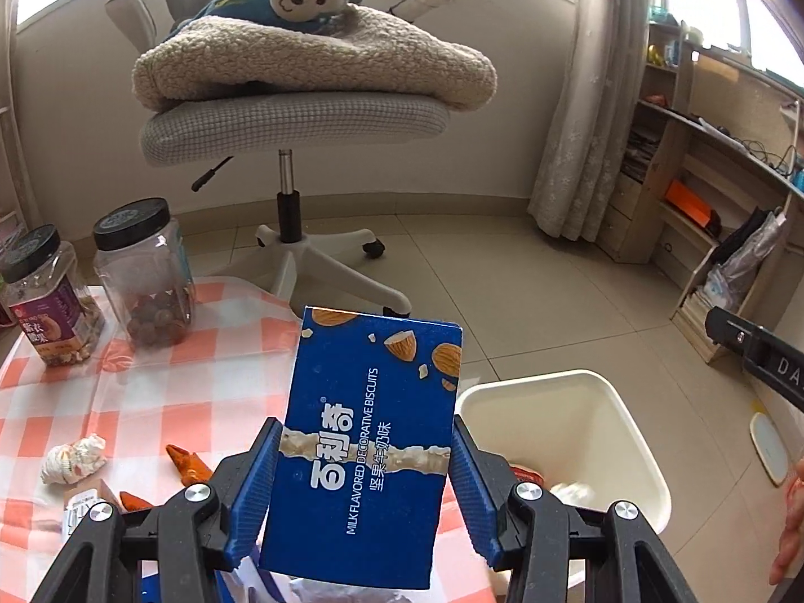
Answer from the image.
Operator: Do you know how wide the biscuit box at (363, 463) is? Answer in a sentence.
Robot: To grasp the biscuit box at (363, 463), the gripper must open about 5.2 cm.
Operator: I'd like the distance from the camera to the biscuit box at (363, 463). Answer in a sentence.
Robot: The range from the camera to the biscuit box at (363, 463) is 10.0 cm.
